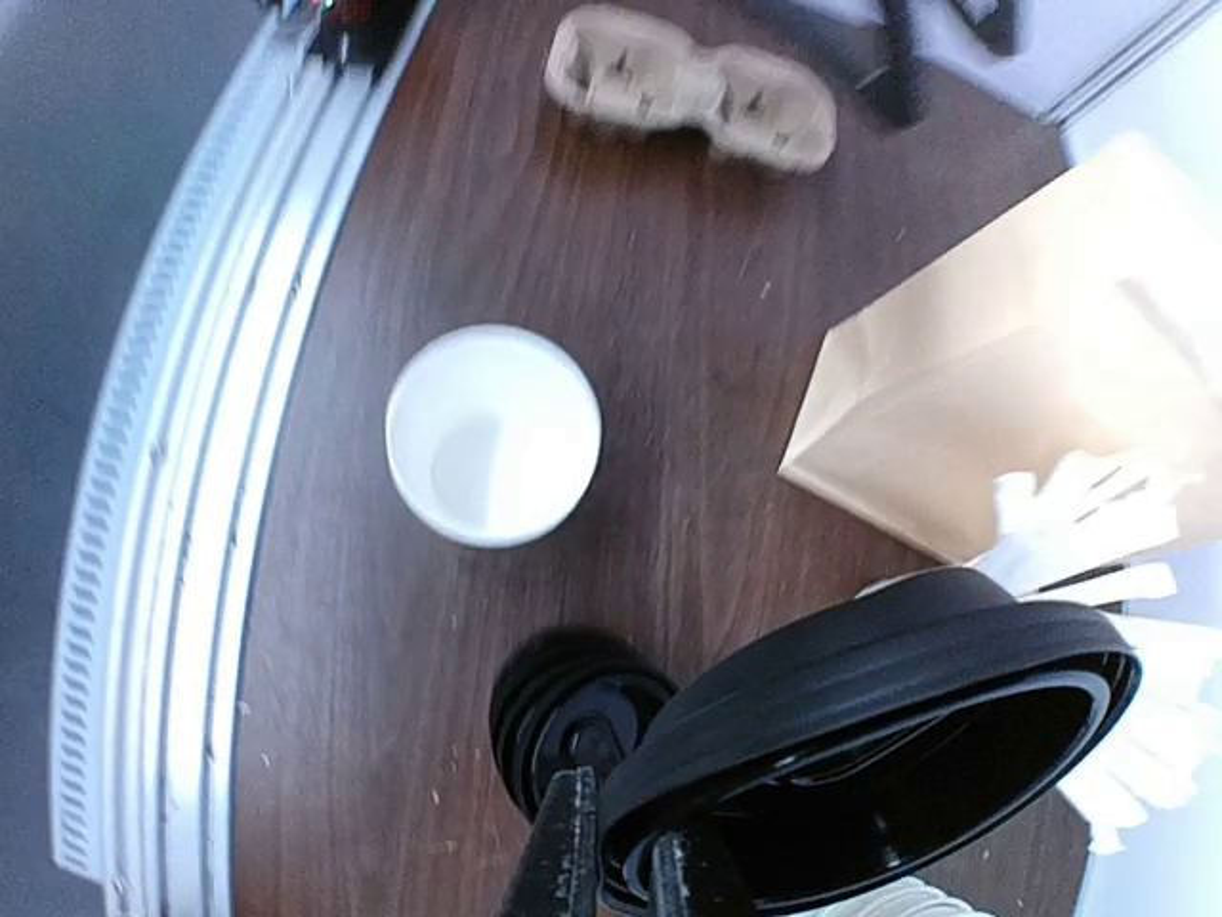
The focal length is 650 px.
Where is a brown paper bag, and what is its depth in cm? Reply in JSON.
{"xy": [1062, 335], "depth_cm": 19.6}
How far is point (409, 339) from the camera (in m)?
0.365
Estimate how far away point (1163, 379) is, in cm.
17.7
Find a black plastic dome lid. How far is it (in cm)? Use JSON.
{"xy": [881, 730], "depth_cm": 5.8}
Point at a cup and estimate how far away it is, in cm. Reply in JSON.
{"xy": [493, 421], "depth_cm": 26.6}
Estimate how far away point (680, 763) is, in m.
0.065
